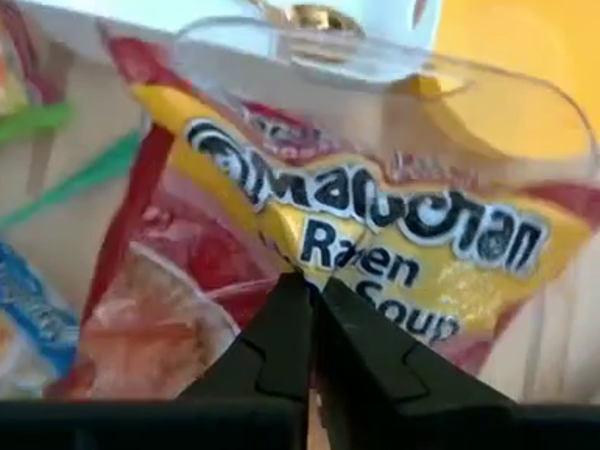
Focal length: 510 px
- Estimate the distance from the camera to the ramen packet @ (x=368, y=248). Answer in a sentence.
- It's about 11.1 centimeters away.
- Quick one: depth of point (x=432, y=372)? Tell me briefly.
- Around 6.7 centimeters.
- Is point (x=582, y=217) or point (x=533, y=310) the nearer one? Answer in a sentence.
- Pretty sure it's point (x=582, y=217).
- Range to point (x=19, y=111)? Tell me briefly.
- Estimated at 23.4 centimeters.
